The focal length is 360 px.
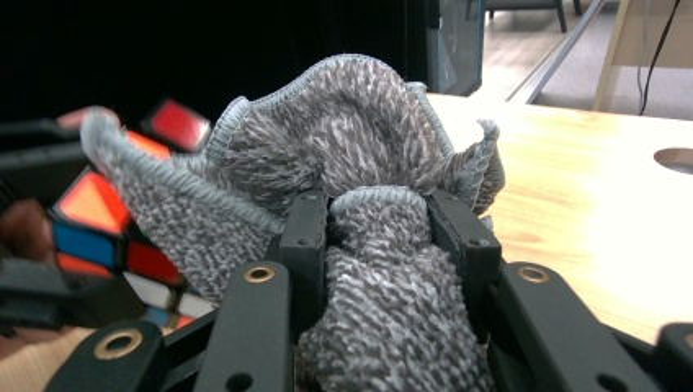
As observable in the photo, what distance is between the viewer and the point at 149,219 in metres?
0.103

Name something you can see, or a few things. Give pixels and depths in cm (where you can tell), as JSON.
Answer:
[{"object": "cloth", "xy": [368, 147], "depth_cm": 10.4}, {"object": "cube", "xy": [123, 227]}]

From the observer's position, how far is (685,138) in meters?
0.353

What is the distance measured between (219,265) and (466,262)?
0.065 meters

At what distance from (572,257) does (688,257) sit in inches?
2.84

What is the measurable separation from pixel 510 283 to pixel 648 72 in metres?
1.587

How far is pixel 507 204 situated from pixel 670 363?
0.284 meters

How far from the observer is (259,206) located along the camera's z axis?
106 mm

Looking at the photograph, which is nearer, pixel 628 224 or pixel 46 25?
pixel 628 224

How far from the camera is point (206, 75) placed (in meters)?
1.073

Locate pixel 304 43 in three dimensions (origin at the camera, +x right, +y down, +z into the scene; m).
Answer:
(-0.157, -0.589, 1.369)

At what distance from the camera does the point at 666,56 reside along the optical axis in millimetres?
1162

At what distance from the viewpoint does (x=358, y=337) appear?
6.7 centimetres

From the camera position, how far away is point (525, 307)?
0.202 ft

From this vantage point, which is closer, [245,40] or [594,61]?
[245,40]

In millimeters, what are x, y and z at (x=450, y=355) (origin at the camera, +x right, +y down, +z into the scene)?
(20, 30, 67)

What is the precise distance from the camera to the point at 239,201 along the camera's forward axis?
104 millimetres

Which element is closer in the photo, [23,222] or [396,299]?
[396,299]
